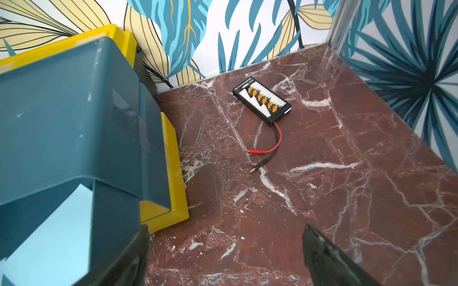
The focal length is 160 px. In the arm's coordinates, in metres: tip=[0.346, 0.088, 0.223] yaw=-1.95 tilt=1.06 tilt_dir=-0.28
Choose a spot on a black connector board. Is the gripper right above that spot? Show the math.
Black connector board: pixel (263, 99)
Going straight down, the gripper lands at: (246, 248)
Error right in the picture ≈ 0.059 m
Error up in the picture ≈ 0.294 m
Picture right, in the arm's axes = (cos(yaw), sin(yaw)) = (cos(-1.95), sin(-1.95)) = (-0.370, -0.929)
Picture up, in the arm's axes = (-sin(yaw), cos(yaw)) = (0.929, -0.370)
Move = error right × picture right + error up × picture up = 0.059 × (-0.370, -0.929) + 0.294 × (0.929, -0.370) = (0.251, -0.164) m
Target = tip + move = (0.346, 0.088) + (0.251, -0.164) = (0.597, -0.076) m
Length of the move = √(0.251² + (-0.164)²) = 0.300 m
Lined up (within 0.02 m)? 0.300 ≥ 0.02, so no
